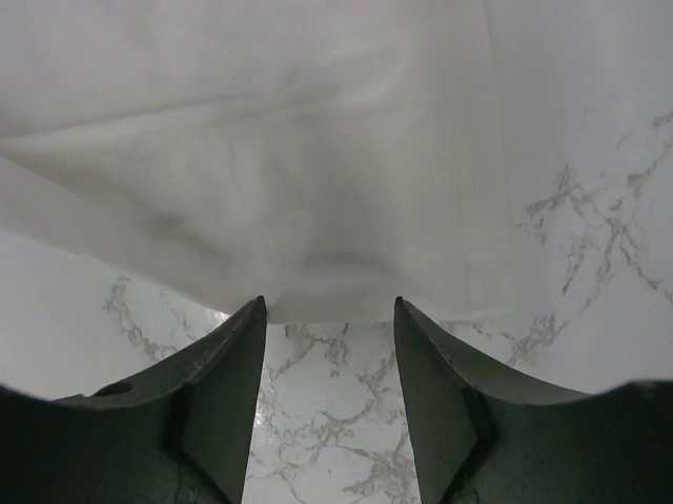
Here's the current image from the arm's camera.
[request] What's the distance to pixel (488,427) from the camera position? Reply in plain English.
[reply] Relative to the camera, pixel (488,427) sits at a depth of 6.0 cm.
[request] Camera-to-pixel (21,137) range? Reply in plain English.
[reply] From where the picture was taken, pixel (21,137) is about 16.5 cm away.
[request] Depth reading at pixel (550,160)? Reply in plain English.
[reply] The range from the camera to pixel (550,160) is 16.6 cm.
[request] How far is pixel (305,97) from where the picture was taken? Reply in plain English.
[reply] The z-distance from the camera to pixel (305,97) is 16.3 cm.
